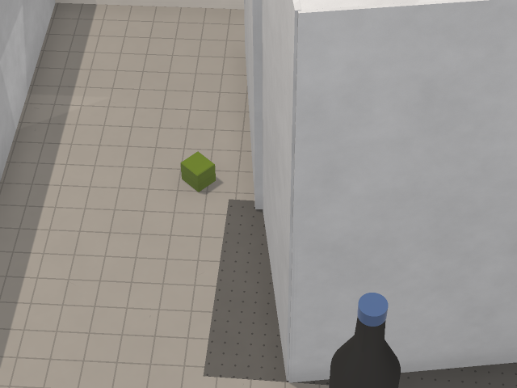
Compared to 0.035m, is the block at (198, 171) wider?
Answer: yep
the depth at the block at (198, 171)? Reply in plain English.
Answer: Its depth is about 1.58m.
